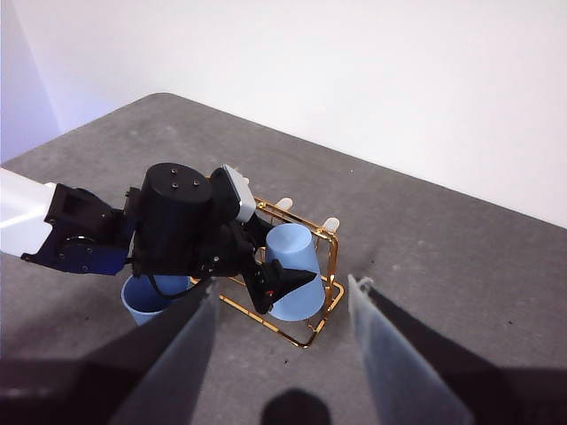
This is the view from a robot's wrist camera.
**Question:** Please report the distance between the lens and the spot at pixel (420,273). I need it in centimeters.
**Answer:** Looks like 67.3 cm.

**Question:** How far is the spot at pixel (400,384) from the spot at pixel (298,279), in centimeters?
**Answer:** They're about 32.9 cm apart.

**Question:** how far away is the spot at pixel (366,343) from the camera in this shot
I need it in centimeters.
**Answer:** The camera is 11.3 cm from the spot at pixel (366,343).

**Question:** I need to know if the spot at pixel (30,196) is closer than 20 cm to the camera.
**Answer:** No.

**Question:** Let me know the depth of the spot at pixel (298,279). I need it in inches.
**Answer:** That's 16.5 in.

